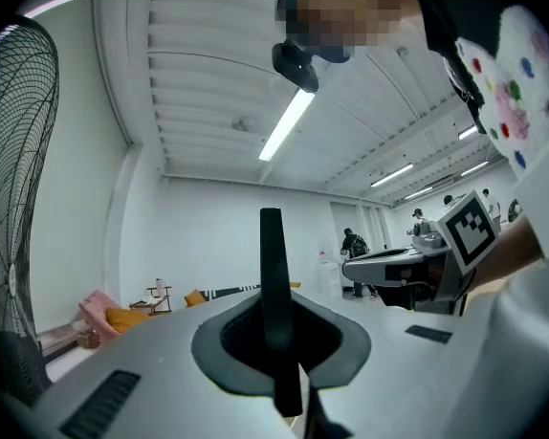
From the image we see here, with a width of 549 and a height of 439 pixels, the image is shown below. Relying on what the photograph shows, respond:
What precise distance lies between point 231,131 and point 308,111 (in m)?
1.122

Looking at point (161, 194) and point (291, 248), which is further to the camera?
point (291, 248)

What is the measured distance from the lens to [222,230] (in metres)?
2.536

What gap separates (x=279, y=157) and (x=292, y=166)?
516 mm

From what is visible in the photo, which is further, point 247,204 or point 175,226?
point 247,204

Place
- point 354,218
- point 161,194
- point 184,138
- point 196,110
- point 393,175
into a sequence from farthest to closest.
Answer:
point 354,218, point 393,175, point 161,194, point 184,138, point 196,110

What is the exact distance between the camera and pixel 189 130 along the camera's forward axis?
1.755 meters

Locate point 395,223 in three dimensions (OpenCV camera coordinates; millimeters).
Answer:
(4961, 163, 4889)

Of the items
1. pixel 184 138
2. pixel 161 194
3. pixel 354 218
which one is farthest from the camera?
pixel 354 218

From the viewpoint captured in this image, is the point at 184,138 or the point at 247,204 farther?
the point at 247,204

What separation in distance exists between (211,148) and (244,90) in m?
1.169

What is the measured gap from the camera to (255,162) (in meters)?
2.677

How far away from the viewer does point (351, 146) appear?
2261 mm

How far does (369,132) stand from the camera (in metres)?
1.897

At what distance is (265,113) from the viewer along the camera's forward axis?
64.90 inches

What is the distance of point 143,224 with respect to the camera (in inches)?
64.08

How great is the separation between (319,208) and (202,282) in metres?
3.151

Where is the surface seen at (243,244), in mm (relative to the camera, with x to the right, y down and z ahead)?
(-578, 464, 2630)

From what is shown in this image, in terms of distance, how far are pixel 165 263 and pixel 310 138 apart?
307.9cm

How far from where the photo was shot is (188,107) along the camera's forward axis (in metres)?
1.404

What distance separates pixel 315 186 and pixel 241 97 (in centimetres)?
266.5

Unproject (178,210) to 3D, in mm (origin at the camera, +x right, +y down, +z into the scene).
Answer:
(-1689, -150, 2273)

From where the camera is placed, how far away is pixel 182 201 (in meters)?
2.341
